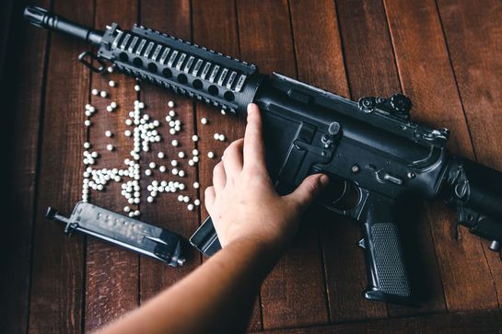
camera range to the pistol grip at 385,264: 802 millimetres
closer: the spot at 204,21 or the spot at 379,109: The spot at 379,109
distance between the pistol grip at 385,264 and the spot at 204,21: 419 millimetres
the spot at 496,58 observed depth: 957 millimetres
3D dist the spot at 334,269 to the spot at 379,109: 204 millimetres
